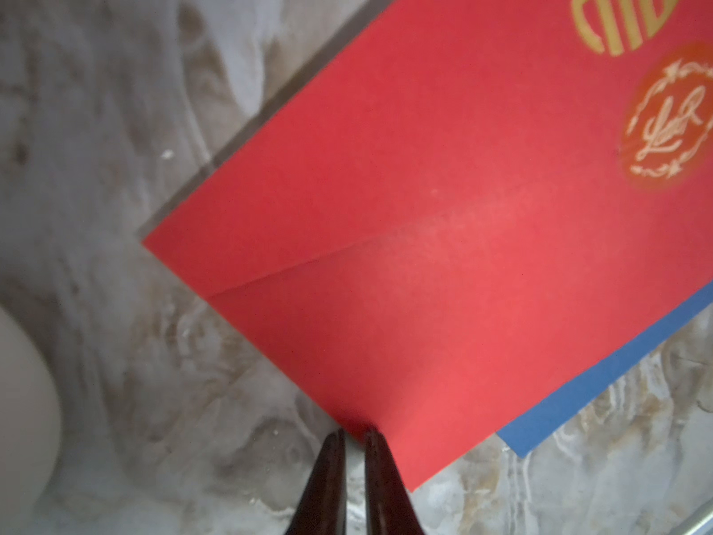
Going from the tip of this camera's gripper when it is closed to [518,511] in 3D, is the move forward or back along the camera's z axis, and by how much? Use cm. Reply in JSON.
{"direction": "forward", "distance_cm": 2.4}

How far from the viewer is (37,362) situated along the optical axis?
6.9 cm

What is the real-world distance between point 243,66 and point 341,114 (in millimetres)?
22

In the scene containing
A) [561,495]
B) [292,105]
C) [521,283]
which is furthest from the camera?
[561,495]

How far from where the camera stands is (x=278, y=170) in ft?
0.214

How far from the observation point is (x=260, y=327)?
7.6 cm

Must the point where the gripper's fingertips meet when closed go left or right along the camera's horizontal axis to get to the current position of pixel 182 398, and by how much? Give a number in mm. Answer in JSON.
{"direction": "left", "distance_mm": 47}

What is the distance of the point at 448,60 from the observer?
6.5cm

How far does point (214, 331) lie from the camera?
77 mm

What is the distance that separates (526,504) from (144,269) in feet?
0.507

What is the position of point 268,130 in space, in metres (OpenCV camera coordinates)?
(-0.019, -0.027, 0.064)

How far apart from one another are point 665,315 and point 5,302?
186mm

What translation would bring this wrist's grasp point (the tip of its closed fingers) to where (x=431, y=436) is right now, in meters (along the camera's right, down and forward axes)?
(0.024, -0.002, 0.002)

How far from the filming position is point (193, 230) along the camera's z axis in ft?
0.221

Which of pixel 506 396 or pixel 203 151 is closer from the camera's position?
pixel 203 151

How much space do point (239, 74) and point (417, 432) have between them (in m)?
0.101

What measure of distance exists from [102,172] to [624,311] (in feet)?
0.477

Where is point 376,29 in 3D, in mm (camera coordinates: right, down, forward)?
(4, -45, 63)

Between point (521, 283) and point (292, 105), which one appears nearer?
point (292, 105)

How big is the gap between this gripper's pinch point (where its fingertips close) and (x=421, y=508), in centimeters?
4.0

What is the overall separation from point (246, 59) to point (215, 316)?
55 millimetres

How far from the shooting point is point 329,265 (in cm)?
7.3

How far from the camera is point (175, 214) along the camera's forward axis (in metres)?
0.067

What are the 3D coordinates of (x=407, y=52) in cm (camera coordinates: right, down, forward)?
(1.1, -4.2, 6.4)

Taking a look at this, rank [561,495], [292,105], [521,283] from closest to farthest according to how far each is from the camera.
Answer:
[292,105]
[521,283]
[561,495]

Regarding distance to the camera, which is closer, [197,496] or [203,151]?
[203,151]

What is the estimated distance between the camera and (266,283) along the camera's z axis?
72 mm
